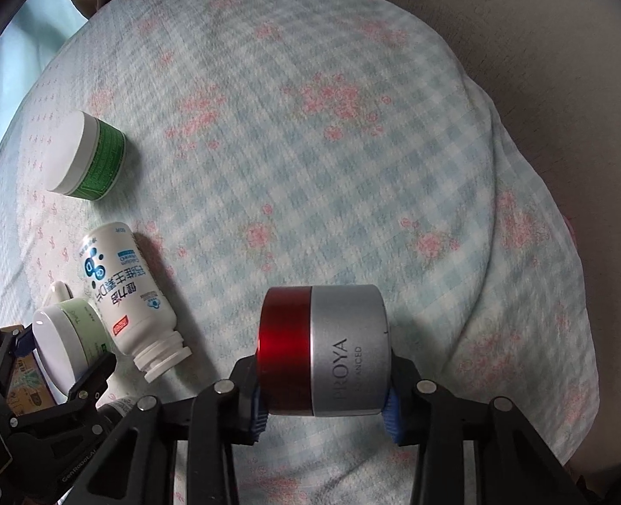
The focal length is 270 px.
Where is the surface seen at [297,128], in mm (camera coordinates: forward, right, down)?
(156, -9, -79)

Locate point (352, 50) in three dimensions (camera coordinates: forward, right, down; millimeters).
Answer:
(154, 29, -153)

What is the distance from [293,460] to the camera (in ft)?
0.469

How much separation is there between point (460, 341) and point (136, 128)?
0.974 ft

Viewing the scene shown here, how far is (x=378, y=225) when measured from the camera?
5.85 inches

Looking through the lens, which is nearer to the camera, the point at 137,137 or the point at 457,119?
the point at 457,119

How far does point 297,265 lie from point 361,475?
0.158 metres

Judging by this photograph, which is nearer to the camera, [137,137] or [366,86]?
[366,86]

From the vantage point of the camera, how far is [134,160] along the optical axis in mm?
173

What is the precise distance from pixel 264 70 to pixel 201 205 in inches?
4.35

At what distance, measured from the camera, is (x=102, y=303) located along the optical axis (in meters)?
0.129

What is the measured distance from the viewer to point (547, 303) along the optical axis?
0.133 meters

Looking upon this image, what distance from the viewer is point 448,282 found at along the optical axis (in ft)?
0.459

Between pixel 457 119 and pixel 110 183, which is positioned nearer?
pixel 457 119

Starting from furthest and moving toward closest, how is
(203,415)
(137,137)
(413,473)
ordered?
(137,137)
(413,473)
(203,415)

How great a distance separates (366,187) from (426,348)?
0.102 metres

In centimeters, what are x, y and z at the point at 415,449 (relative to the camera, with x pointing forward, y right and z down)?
(13.6, 7.3, 13.7)

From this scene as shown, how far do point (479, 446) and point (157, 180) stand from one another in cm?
23.4

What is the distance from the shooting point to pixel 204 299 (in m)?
0.161

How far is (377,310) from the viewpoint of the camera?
0.085 m

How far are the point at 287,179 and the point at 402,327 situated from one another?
0.111m

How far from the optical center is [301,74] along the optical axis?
0.515 ft

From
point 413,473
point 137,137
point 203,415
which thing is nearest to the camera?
point 203,415
